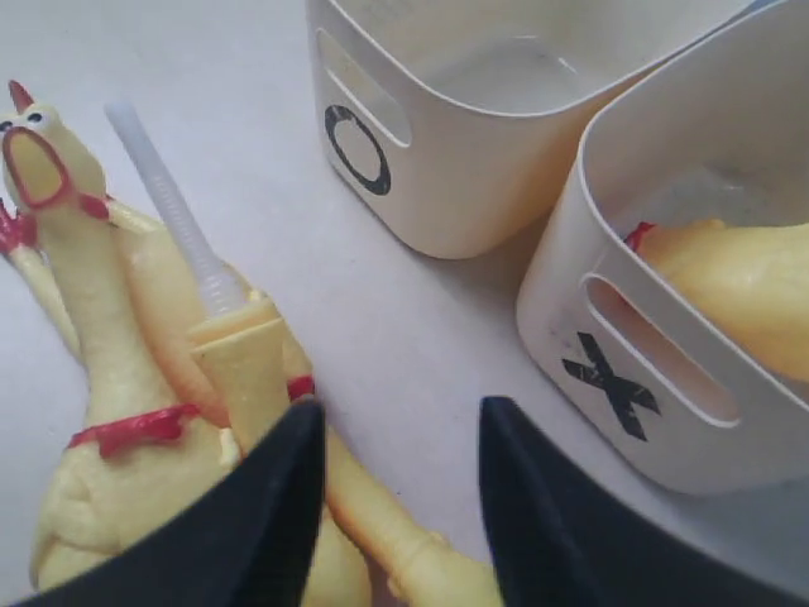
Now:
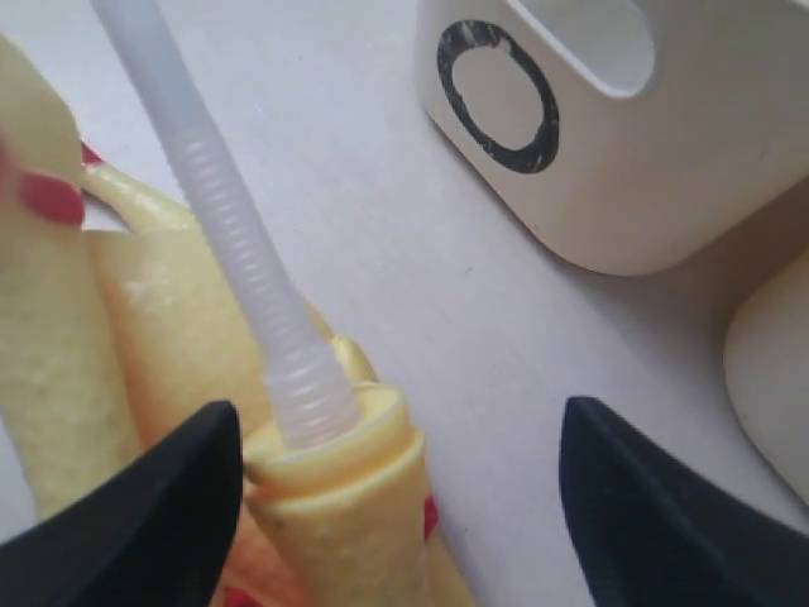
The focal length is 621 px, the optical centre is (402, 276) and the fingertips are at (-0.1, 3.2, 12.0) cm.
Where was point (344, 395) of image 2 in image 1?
[239, 297]
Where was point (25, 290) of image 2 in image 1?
[82, 249]
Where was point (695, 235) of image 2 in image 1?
[477, 227]
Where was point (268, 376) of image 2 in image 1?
[199, 287]
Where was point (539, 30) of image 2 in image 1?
[364, 111]
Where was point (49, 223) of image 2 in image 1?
[93, 218]
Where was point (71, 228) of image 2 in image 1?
[103, 221]
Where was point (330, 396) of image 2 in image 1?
[229, 296]
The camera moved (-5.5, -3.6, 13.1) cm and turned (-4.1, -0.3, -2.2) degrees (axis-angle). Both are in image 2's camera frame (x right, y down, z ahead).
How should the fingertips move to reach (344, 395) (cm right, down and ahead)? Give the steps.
In image 1: (239, 297)
Lens distortion: small
Without the rotation = (239, 297) rotated by (4.1, 0.3, 2.2) degrees = (243, 246)
Shift in y = 246 - 395 = -149 px
Pixels from centre = 246 - 276 = -30 px
Depth = (focal length · move down - pixels from centre · move ahead) / shift = (621 · (-3.6) - (-30) · 13.1) / (-149) = (-2235.6 - (-393)) / (-149) = -1842.6 / (-149) = 12.4 cm
Right of the camera = (x - centre x) · depth / focal length = (344 - 402) · 12.4 / 621 = -1.2 cm
Down from the camera = (y - centre y) · depth / focal length = (395 - 276) · 12.4 / 621 = 2.4 cm
From the fingertips = (right, down, depth) - fingertips = (-1.2, 2.4, 12.4) - (-0.1, 3.2, 12.0) = (-1.1, -0.8, 0.4) cm
Would closing now pinch that exact spot? maybe
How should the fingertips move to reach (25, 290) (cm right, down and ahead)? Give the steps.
In image 1: (82, 249)
Lens distortion: small
Without the rotation = (82, 249) rotated by (4.1, 0.3, 2.2) degrees = (86, 192)
Shift in y = 192 - 290 = -98 px
Pixels from centre = 192 - 276 = -84 px
Depth = (focal length · move down - pixels from centre · move ahead) / shift = (621 · (-3.6) - (-84) · 13.1) / (-98) = (-2235.6 - (-1100.4)) / (-98) = -1135.2 / (-98) = 11.6 cm
Right of the camera = (x - centre x) · depth / focal length = (25 - 402) · 11.6 / 621 = -7.0 cm
Down from the camera = (y - centre y) · depth / focal length = (290 - 276) · 11.6 / 621 = 0.3 cm
From the fingertips = (right, down, depth) - fingertips = (-7.0, 0.3, 11.6) - (-0.1, 3.2, 12.0) = (-6.9, -2.9, -0.4) cm
Would closing now pinch that exact spot? no
